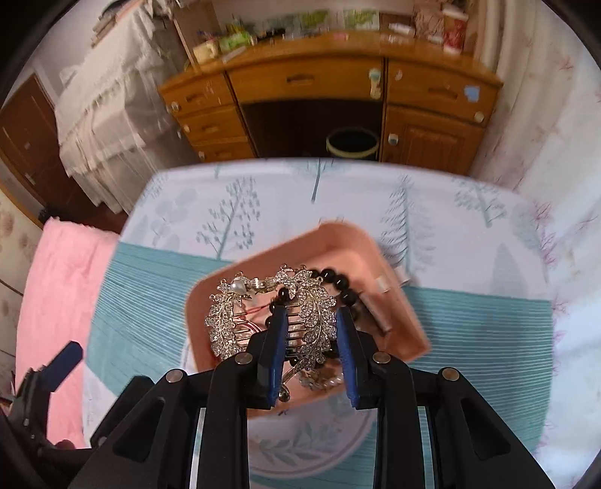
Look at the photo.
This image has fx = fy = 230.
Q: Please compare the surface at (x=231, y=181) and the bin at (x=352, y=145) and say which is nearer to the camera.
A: the surface at (x=231, y=181)
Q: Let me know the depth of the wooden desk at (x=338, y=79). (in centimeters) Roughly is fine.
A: 51 centimeters
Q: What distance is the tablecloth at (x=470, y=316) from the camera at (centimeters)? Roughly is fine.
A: 19 centimeters
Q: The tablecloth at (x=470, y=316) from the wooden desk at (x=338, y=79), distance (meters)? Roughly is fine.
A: 0.66 meters
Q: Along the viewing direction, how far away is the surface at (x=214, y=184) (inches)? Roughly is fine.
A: 12 inches
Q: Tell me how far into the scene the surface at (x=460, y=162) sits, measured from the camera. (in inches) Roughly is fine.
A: 25 inches
